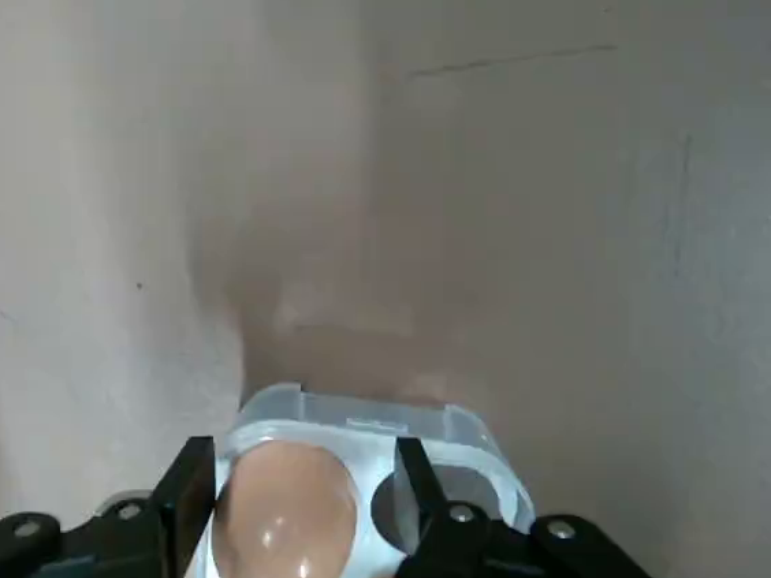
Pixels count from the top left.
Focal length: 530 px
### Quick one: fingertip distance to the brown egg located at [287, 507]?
The distance from the fingertips to the brown egg located at [287, 507] is 0.9 in.

